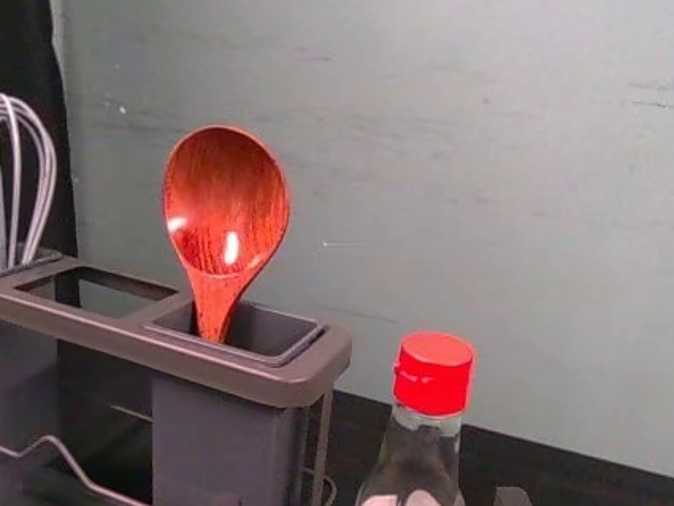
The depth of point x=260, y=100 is 82.4 centimeters.
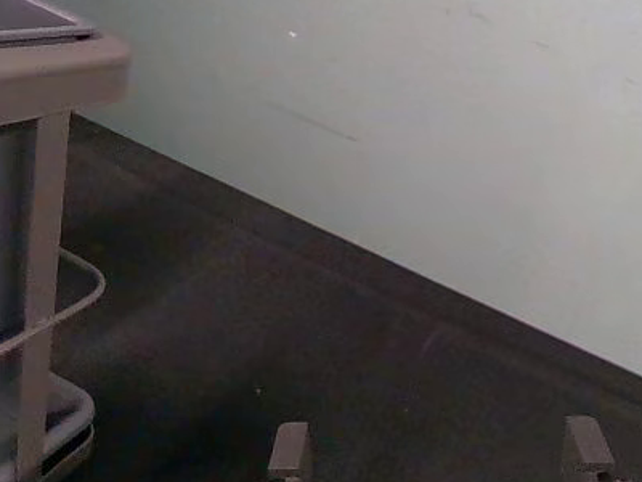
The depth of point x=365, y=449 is 29.8 centimeters.
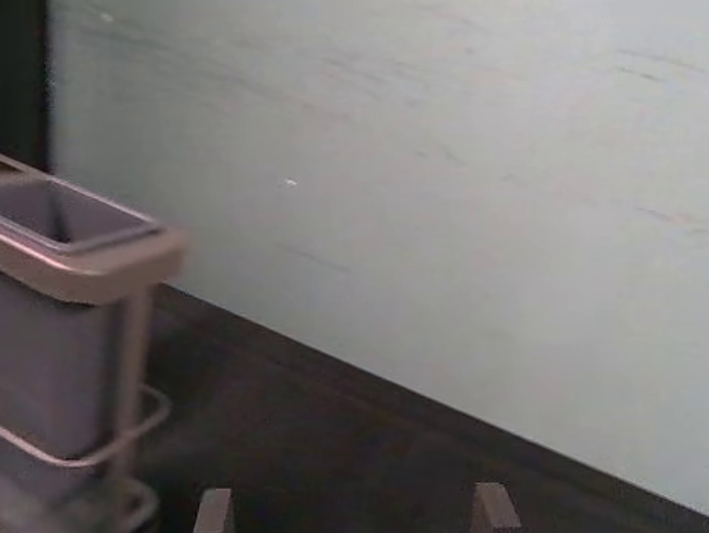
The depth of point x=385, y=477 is 37.8 centimeters.
